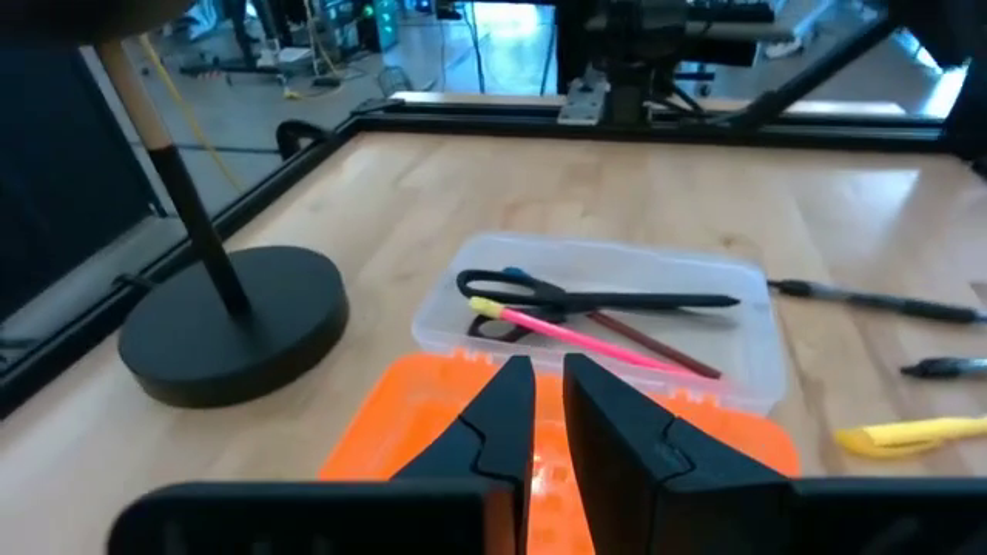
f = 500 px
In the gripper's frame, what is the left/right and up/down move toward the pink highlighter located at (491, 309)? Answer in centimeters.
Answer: Left: 1.5 centimeters, down: 8.0 centimeters
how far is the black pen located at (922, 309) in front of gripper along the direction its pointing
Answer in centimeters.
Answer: Approx. 22.7 centimeters
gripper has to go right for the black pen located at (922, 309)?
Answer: Yes
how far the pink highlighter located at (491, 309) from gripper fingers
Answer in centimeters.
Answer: Approx. 24.0 centimeters
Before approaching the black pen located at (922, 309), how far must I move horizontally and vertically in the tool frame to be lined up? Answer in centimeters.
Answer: Right: 29.0 centimeters, down: 8.1 centimeters
